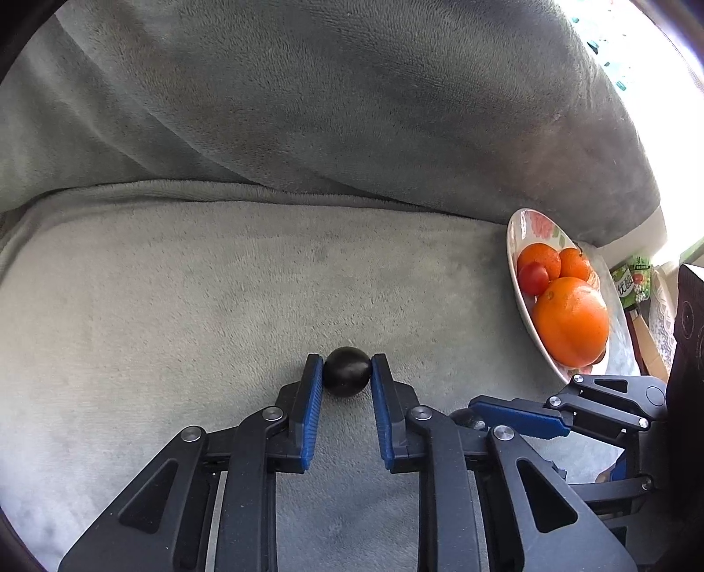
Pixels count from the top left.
The dark fruit near [346, 372] and the grey sofa seat near [176, 286] sit about 10 centimeters from each other.
From where the picture was taken, the back cushion near [352, 110] is about 11 centimeters away.
In the depth comparison of the spot at [402, 486] and the spot at [432, 233], the closer one is the spot at [402, 486].
In this image, the depth of the spot at [449, 271] is roughly 18 centimeters.
The spot at [204, 114] appears at a camera distance of 10 centimeters.
Depth comparison of the spot at [141, 174] and the spot at [524, 115]: the farther is the spot at [141, 174].
